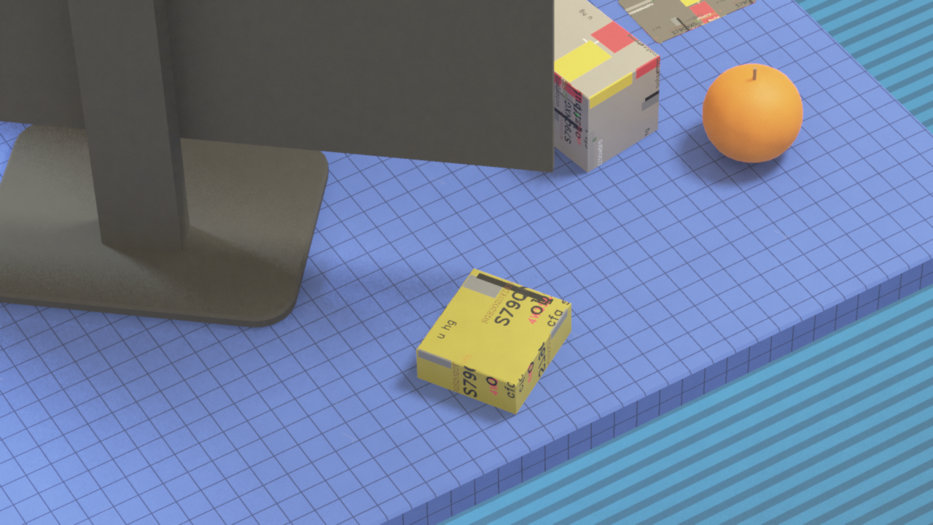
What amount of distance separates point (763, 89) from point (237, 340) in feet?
1.291

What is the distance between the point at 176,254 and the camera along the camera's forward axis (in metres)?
2.231

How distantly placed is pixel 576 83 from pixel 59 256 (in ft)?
1.197

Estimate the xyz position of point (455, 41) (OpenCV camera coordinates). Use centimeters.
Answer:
(-0.7, -13.8, 209.5)

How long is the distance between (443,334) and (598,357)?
0.104 meters

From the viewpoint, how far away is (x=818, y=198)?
2270 mm

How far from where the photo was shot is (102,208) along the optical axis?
7.267ft

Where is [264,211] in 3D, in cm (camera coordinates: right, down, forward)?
(-13.6, -3.5, 225.8)

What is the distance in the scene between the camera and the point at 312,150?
2297 millimetres

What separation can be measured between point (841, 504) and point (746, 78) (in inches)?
35.57

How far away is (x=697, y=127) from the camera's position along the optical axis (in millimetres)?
2320

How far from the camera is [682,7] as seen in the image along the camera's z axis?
2.405m

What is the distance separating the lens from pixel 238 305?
2198mm

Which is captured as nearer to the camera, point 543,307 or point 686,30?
point 543,307

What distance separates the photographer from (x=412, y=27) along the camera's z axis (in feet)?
6.861

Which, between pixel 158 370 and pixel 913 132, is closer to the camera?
pixel 158 370
